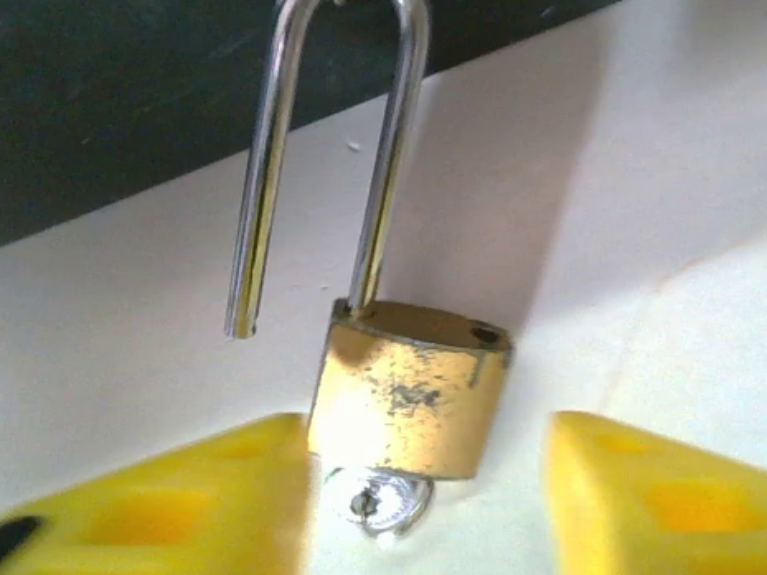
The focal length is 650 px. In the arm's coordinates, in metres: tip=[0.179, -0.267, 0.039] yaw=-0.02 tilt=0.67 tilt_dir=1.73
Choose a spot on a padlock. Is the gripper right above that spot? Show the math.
Padlock: pixel (411, 379)
Where the gripper would land: (437, 436)
Offset right in the image: about -0.004 m
Offset up in the image: about 0.009 m
Image right, in the arm's axes = (cos(yaw), sin(yaw)) = (cos(-0.02), sin(-0.02)) = (1.000, -0.020)
Image up, in the arm's axes = (-sin(yaw), cos(yaw)) = (0.020, 1.000)
Move = offset right * image right + offset up * image up = -0.004 * (1.000, -0.020) + 0.009 * (0.020, 1.000) = (-0.004, 0.009) m
New position = tip + move = (0.179, -0.267) + (-0.004, 0.009) = (0.175, -0.258) m
Distance to move = sqrt((-0.004)^2 + 0.009^2) = 0.010 m
Lined up (within 0.02 m)? 0.010 < 0.02, so yes
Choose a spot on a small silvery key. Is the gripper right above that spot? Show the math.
Small silvery key: pixel (381, 503)
Where the gripper would land: (437, 436)
Offset right in the image: about -0.013 m
Offset up in the image: about -0.014 m
Image right, in the arm's axes = (cos(yaw), sin(yaw)) = (cos(-0.02), sin(-0.02)) = (1.000, -0.020)
Image up, in the arm's axes = (-sin(yaw), cos(yaw)) = (0.020, 1.000)
Move = offset right * image right + offset up * image up = -0.013 * (1.000, -0.020) + (-0.014) * (0.020, 1.000) = (-0.013, -0.014) m
New position = tip + move = (0.179, -0.267) + (-0.013, -0.014) = (0.166, -0.281) m
Distance to move = sqrt((-0.013)^2 + (-0.014)^2) = 0.019 m
Lined up (within 0.02 m)? 0.019 < 0.02, so yes
